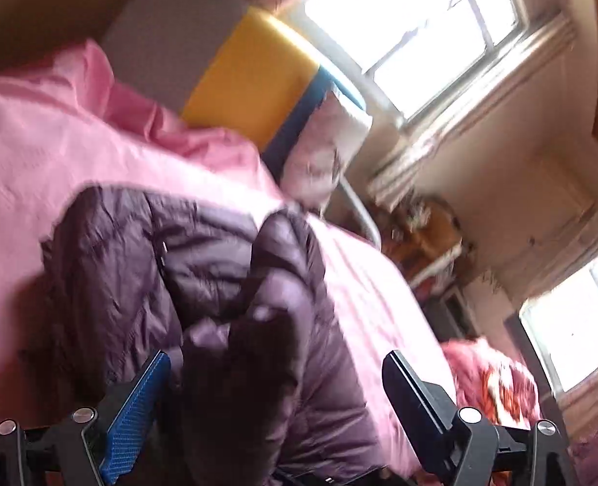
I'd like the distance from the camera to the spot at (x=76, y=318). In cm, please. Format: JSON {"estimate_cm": 14.3}
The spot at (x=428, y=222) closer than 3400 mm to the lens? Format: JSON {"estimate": true}
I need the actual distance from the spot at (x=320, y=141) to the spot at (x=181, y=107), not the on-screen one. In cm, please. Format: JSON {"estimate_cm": 54.6}
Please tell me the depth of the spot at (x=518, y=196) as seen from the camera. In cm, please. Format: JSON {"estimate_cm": 256.4}
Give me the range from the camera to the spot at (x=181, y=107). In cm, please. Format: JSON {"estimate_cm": 88.3}
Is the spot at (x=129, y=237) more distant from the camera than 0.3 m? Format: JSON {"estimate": false}
